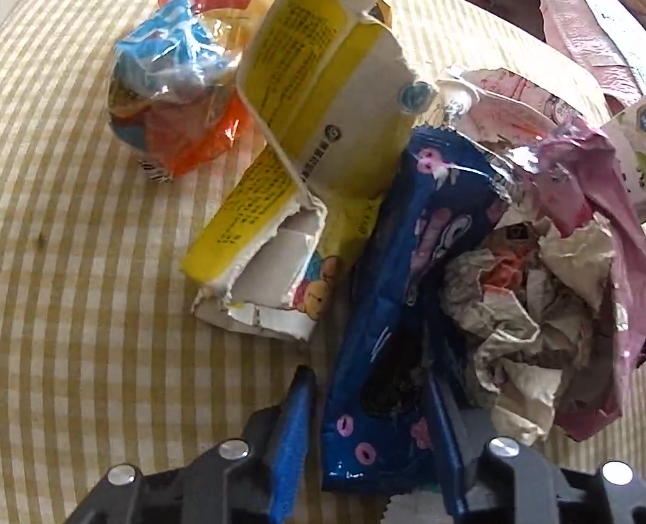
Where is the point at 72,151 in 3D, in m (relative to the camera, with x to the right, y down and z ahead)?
(-0.104, -0.046, 0.128)

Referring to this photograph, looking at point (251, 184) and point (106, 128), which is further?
point (106, 128)

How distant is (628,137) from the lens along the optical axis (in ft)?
0.464

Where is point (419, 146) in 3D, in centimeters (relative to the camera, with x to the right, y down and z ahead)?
(3.1, -3.8, 12.0)

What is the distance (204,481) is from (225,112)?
102 millimetres

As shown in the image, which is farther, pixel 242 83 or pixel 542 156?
pixel 542 156

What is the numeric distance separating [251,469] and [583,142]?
0.506 ft

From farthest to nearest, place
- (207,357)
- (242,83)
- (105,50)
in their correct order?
(105,50), (207,357), (242,83)

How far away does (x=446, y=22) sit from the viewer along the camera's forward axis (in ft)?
0.819

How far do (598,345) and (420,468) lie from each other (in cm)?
8.6

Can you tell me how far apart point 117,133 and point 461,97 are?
13.1cm

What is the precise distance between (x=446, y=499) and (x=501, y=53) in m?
0.320

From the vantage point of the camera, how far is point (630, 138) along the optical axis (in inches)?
5.52

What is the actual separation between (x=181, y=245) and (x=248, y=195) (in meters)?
0.039

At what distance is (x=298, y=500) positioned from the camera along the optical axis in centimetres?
11.2

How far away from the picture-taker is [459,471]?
0.068m

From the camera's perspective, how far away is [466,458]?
71mm

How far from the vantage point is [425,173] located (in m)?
0.113

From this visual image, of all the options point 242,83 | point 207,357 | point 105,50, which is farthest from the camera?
point 105,50

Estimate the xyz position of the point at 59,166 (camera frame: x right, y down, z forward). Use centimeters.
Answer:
(-10.8, -3.9, 12.5)

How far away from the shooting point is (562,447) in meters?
0.150

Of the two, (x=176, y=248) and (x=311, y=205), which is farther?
(x=176, y=248)

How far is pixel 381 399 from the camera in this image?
0.116 m
